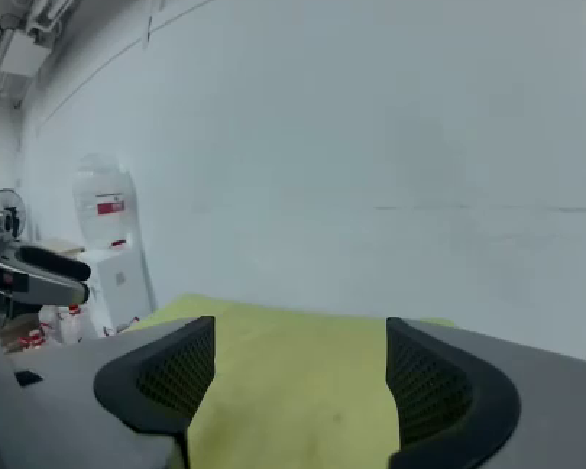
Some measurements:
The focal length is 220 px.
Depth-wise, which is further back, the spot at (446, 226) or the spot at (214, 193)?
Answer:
The spot at (214, 193)
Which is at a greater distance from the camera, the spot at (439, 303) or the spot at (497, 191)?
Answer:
The spot at (439, 303)
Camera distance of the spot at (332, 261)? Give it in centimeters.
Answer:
78.9cm
